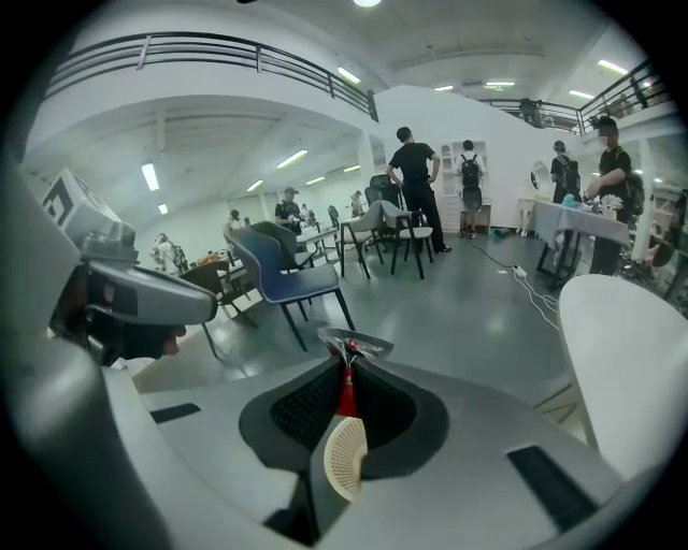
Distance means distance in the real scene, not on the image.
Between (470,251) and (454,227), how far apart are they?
1.32 metres

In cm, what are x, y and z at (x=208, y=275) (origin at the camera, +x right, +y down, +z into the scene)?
(-100.3, -2.6, 96.4)

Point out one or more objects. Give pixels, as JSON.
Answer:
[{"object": "small wrapper", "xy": [355, 344]}]

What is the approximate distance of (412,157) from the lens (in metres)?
1.74

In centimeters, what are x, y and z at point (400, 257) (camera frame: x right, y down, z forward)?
(76.9, -31.6, 229.0)

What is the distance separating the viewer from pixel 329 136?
10.644 ft

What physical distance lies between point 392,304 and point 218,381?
1.45m

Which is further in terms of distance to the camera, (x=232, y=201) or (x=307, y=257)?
(x=232, y=201)

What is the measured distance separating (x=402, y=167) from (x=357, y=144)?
6.570 feet

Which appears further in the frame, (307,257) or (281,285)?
(307,257)

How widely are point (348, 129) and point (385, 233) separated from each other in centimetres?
239.1

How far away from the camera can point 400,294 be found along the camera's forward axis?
1.45m

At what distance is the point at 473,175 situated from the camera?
2123mm

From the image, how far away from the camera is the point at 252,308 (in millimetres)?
1666

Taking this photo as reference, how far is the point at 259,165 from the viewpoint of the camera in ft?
12.21

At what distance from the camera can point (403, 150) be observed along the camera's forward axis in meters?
1.76

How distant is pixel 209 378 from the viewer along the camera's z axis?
2.783 ft
